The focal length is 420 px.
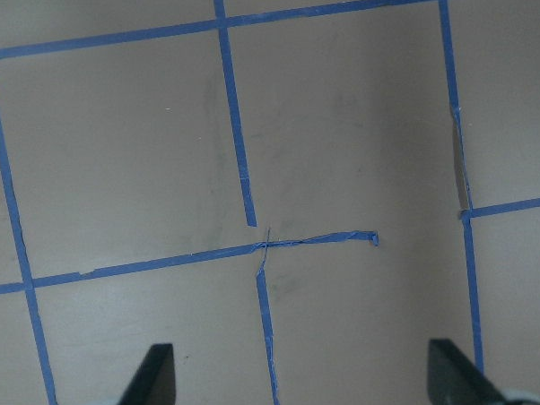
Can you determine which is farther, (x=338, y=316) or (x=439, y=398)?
(x=338, y=316)

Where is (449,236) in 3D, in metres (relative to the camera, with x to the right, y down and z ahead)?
(0.202, 0.039, 0.469)

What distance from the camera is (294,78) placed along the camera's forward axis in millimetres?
440

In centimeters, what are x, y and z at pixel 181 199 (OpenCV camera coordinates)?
(-9.5, -0.3, 44.5)

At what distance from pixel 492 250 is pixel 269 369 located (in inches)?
11.31

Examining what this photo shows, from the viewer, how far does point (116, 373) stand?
45.9 centimetres

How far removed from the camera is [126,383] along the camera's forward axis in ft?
1.51

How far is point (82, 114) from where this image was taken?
428 mm

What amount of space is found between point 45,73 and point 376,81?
34.4 cm

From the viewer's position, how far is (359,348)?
1.561 feet

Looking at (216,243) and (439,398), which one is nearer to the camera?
(439,398)

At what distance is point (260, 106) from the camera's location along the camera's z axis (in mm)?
440

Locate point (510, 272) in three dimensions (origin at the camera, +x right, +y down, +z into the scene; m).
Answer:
(0.276, 0.081, 0.479)

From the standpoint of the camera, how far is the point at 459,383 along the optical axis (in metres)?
0.12

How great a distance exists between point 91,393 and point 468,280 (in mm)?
442

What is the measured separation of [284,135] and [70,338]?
320 mm

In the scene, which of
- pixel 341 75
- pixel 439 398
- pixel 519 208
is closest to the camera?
pixel 439 398

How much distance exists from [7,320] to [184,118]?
28.9 centimetres

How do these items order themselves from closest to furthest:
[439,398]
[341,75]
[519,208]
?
1. [439,398]
2. [341,75]
3. [519,208]

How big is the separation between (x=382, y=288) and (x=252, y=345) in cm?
16.0

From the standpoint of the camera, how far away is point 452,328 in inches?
18.93

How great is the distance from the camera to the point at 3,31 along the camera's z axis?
0.41 m
